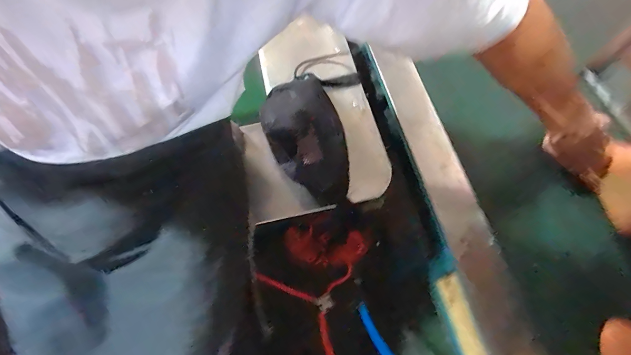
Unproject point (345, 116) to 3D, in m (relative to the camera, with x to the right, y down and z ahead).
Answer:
(0.065, -0.131, 0.683)

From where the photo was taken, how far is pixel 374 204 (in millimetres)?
658

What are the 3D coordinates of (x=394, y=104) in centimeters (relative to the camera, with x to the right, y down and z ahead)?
(16.7, -15.6, 67.8)

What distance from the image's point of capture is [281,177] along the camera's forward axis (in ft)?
2.124

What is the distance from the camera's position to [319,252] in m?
0.845

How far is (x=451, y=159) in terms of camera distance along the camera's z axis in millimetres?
614

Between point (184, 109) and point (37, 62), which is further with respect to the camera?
point (184, 109)

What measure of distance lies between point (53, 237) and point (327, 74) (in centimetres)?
57.6

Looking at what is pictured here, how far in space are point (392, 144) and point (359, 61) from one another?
222mm

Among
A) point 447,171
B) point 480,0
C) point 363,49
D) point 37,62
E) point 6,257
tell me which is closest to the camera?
point 37,62

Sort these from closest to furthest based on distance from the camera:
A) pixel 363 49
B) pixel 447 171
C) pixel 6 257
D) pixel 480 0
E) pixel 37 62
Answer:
pixel 37 62
pixel 480 0
pixel 6 257
pixel 447 171
pixel 363 49

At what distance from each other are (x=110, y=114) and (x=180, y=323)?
0.315 m

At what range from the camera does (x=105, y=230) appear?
0.457 m

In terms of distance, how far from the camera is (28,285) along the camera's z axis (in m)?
0.421

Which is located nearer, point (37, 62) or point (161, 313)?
point (37, 62)

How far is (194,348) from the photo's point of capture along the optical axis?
17.94 inches

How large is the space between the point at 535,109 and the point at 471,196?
19.7 centimetres

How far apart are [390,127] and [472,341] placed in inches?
16.59

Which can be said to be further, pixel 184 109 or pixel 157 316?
pixel 157 316

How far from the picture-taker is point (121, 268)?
462 mm

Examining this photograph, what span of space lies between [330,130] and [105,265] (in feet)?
1.362

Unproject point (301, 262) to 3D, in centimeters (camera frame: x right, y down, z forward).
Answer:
(-3.8, 22.6, 84.8)

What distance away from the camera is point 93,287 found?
1.465 feet
